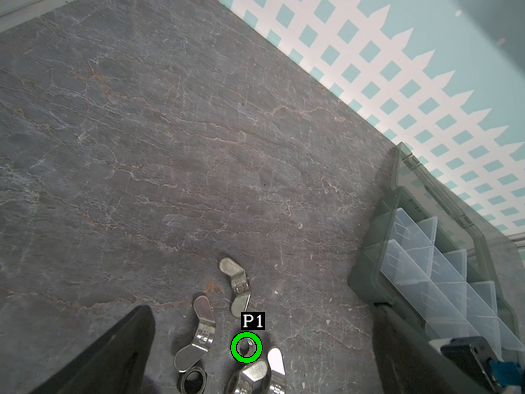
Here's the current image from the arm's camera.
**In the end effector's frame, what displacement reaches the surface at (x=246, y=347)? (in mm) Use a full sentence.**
The arm brings its fingertips to the surface at (x=246, y=347) by translating the gripper 13 millimetres left, 135 millimetres down and 69 millimetres forward.

